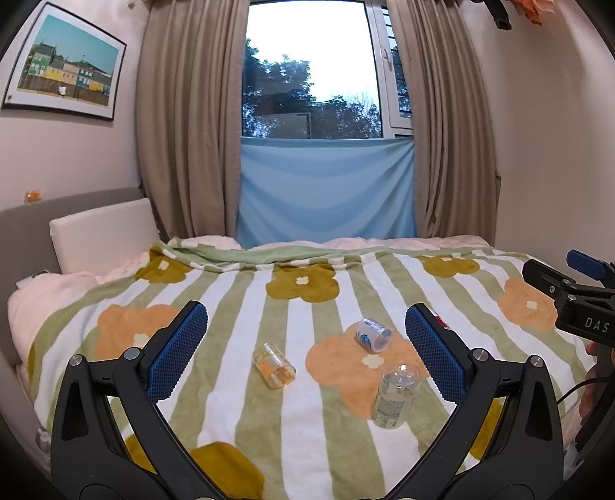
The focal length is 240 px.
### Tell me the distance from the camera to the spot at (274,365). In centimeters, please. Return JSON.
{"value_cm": 37.7}

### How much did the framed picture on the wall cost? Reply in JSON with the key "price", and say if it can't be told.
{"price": "can't tell from the photo"}

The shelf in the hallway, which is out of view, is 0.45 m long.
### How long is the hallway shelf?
The hallway shelf is 0.45 m long.

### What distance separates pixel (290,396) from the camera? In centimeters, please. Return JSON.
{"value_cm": 34.8}

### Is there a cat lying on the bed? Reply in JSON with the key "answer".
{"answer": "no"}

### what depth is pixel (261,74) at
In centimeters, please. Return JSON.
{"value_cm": 117.9}

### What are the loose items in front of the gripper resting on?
They are resting on a bed with a striped, flower-patterned cover.

